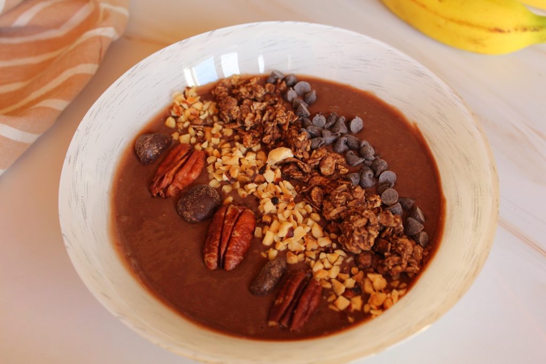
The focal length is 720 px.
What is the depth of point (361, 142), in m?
0.32
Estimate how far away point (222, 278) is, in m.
0.29
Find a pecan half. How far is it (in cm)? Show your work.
Pixel: (229, 236)
Endpoints: (213, 269), (243, 206)
Apparent span = sqrt((243 - 213)**2 + (269 - 206)**2) = 70 px
True span ~ 2.8 cm
Depth = focal length * true span / apparent span = 720 * 2.8 / 70 = 28.8 cm
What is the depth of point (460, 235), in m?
0.29
